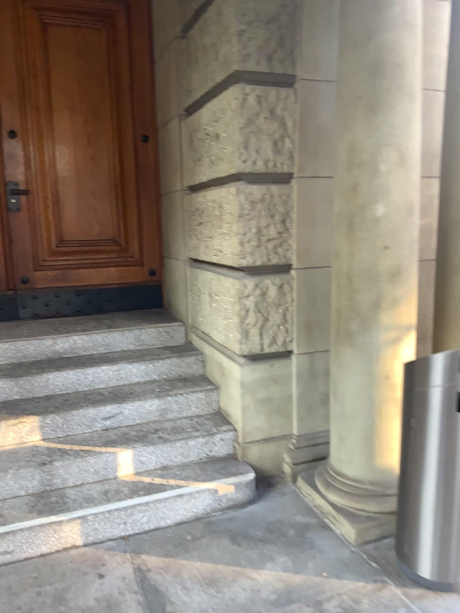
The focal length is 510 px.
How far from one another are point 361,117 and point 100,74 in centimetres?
249

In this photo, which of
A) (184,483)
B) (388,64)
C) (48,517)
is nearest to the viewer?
(388,64)

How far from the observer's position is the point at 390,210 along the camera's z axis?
7.68 feet

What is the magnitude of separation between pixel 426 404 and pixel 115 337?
2.30m

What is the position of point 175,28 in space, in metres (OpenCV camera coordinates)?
(-0.37, -1.88, 3.52)

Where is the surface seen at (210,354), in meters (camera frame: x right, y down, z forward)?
(-0.12, 0.36, 3.38)

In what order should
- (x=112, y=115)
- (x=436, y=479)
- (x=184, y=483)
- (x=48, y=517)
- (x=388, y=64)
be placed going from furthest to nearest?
(x=112, y=115)
(x=184, y=483)
(x=48, y=517)
(x=388, y=64)
(x=436, y=479)

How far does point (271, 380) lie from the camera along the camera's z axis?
3.00 meters

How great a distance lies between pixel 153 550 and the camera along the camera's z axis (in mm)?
2400

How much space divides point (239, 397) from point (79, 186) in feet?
7.24

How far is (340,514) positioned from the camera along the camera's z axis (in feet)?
8.38

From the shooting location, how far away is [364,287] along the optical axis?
2424mm

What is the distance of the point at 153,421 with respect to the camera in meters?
3.08

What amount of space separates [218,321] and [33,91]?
2.29 meters

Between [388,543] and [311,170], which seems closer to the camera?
[388,543]

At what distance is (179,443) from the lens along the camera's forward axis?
296 cm

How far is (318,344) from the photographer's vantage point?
9.95 feet

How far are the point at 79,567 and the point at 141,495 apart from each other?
450 millimetres

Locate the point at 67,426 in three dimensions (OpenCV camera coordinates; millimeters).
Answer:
(-941, 735, 2957)

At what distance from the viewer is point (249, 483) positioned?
111 inches

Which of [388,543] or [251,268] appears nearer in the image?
[388,543]

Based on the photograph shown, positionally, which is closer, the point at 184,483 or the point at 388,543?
the point at 388,543

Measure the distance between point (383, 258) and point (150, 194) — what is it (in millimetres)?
2429
